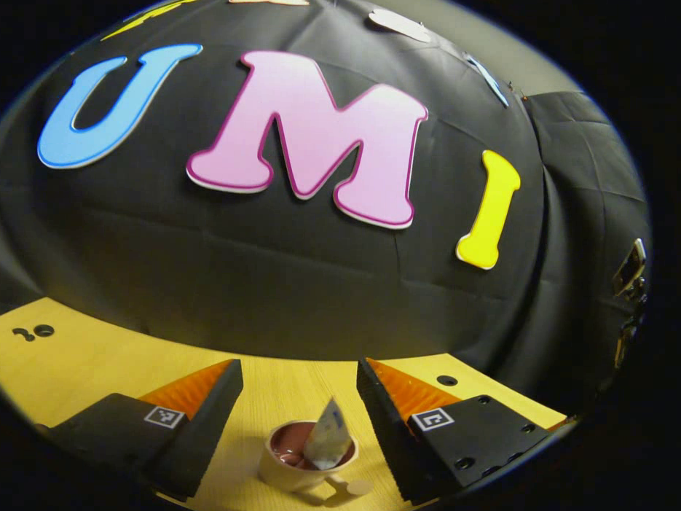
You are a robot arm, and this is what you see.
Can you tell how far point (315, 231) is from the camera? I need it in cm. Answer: 33.5 centimetres
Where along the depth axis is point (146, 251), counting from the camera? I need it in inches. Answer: 10.0 inches
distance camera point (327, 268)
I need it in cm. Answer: 35.5 centimetres
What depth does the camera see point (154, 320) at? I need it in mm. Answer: 288 millimetres
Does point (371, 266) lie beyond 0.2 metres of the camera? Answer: yes
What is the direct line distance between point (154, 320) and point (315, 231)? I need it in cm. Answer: 32.3 centimetres
